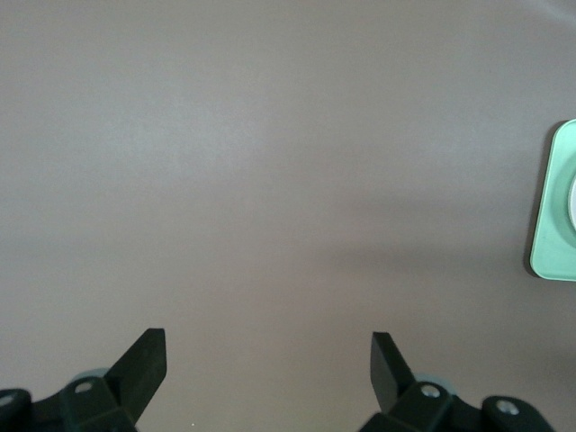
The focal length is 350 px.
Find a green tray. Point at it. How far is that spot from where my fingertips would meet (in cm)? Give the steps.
Where the fingertips would meet: at (268, 351), depth ≈ 16.4 cm
Green tray: at (553, 260), depth ≈ 58.8 cm
Forward = object depth − fingertip depth = 58.8 − 16.4 = 42.4 cm
Right of the fingertips ≈ 45.7 cm
Down from the fingertips ≈ 0.7 cm
Distance = √(forward² + right² + down²) = √(42.4² + 45.7² + 0.7²) = 62.3 cm
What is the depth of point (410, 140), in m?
0.57
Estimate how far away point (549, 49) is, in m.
0.55
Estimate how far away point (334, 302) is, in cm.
60.8
